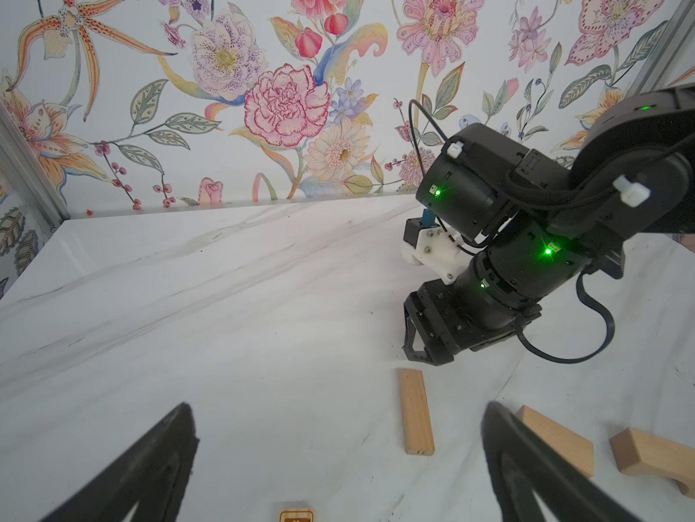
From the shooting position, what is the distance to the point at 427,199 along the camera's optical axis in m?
0.237

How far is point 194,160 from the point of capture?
0.545 m

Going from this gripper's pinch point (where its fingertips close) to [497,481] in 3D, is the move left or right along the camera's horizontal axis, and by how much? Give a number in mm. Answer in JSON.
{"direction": "right", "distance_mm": 48}

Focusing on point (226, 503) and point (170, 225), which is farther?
point (170, 225)

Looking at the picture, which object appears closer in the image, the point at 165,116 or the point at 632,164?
the point at 632,164

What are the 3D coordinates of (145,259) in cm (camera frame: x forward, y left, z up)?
(45.1, 31.7, 0.3)

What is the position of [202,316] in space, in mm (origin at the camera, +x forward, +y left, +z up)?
(383, 192, -68)

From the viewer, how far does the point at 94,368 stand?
32.5 cm

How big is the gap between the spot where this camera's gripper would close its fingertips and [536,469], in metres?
0.054

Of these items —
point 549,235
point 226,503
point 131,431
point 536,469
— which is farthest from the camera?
point 131,431

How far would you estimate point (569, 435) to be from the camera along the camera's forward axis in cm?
28.1

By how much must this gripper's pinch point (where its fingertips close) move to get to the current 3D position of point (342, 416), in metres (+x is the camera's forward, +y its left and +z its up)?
(0.213, 0.002, -0.102)

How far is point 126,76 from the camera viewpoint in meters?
0.445

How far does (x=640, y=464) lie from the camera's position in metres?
0.273

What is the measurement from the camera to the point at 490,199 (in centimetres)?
21.2

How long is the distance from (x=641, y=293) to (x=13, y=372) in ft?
2.743

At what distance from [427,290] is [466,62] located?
49.6 centimetres

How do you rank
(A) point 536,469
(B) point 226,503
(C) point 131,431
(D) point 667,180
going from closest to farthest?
1. (A) point 536,469
2. (D) point 667,180
3. (B) point 226,503
4. (C) point 131,431

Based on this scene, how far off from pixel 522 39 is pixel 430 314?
57.7cm

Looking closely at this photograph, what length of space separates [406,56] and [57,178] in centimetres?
66.4

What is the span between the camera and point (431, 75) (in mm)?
561

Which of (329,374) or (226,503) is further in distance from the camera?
(329,374)

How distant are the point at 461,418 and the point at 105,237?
1.920ft

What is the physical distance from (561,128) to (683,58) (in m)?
0.214

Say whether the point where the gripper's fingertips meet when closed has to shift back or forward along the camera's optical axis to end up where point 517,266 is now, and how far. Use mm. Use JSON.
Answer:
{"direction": "forward", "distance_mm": 125}

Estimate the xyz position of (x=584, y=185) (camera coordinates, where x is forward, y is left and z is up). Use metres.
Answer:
(0.171, -0.136, 0.041)

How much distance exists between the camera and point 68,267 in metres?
0.429
